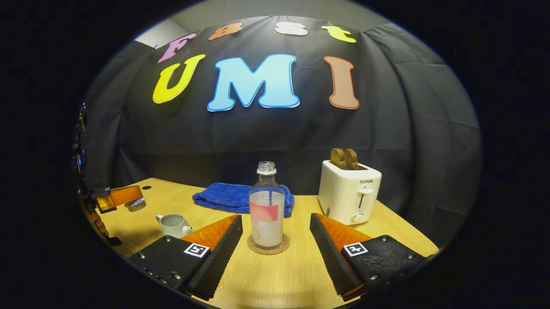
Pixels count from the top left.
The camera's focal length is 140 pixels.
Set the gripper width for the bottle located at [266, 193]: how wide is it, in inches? It's about 2 in across.
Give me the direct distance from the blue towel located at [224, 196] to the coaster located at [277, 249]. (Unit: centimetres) Looks like 26 cm.
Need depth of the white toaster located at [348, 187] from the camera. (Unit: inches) It's 10 in away.
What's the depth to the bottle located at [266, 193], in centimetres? I'd estimate 19 cm.
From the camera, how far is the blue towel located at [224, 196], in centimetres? Around 40 cm.
